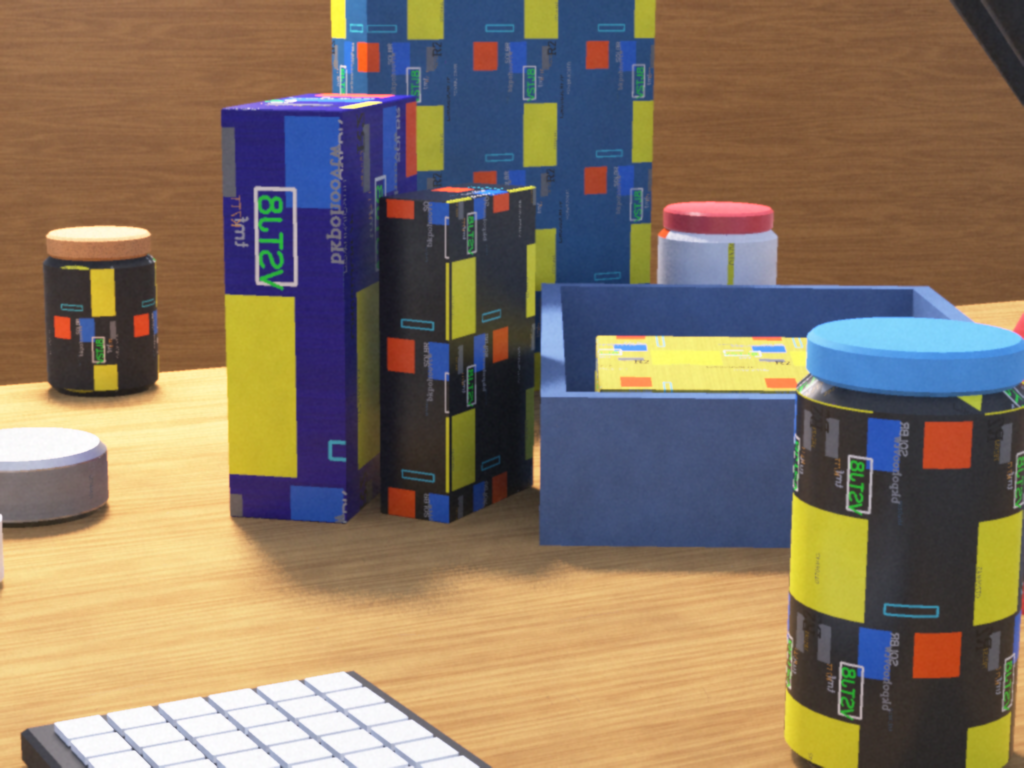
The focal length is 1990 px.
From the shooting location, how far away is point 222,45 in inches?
159.10

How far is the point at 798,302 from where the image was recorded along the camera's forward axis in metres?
1.327

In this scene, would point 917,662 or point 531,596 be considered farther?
point 531,596

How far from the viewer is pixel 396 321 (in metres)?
1.014

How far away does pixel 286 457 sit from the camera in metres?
1.018

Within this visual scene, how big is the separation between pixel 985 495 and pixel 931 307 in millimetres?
618

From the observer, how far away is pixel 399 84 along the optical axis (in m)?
1.271

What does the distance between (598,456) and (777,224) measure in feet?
11.286

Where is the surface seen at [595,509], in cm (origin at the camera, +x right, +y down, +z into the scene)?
(4.1, 6.2, 97.8)

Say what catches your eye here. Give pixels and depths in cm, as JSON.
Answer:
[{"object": "box", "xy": [307, 297], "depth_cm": 99.9}]

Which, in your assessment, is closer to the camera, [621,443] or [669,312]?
[621,443]

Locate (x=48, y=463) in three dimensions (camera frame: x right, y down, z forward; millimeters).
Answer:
(-234, 40, 1004)

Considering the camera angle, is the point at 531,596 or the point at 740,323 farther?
the point at 740,323

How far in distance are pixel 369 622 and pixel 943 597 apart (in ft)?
0.945

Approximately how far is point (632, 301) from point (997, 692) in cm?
67.4

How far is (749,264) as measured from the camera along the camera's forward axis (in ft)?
4.550

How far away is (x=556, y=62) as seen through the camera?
1.320 metres

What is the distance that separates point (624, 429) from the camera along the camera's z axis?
97.0 cm
